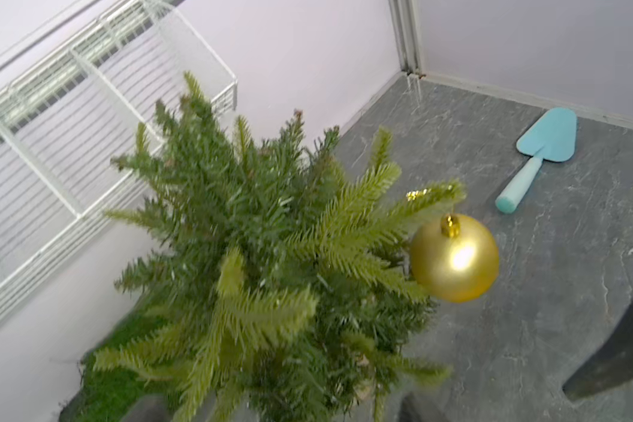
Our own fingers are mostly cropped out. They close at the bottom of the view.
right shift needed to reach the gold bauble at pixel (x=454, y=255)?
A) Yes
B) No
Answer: A
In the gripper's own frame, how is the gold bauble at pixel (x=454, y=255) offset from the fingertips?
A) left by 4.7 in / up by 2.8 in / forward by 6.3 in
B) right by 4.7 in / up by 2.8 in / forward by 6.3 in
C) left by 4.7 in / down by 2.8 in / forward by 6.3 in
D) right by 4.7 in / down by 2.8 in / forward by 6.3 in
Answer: D
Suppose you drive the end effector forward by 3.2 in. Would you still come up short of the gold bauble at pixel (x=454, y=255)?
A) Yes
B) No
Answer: A
